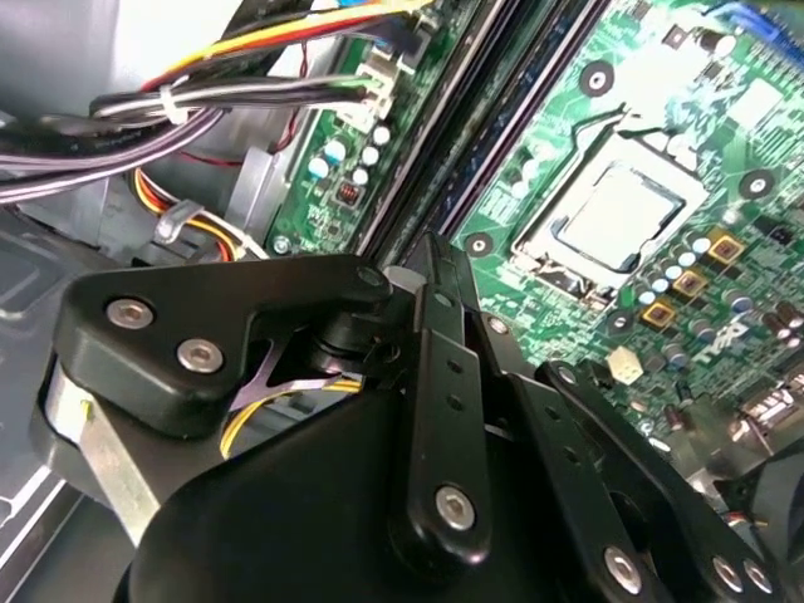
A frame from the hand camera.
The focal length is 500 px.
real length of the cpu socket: 72 millimetres
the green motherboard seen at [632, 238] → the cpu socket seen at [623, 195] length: 19 millimetres
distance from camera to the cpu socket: 187 millimetres
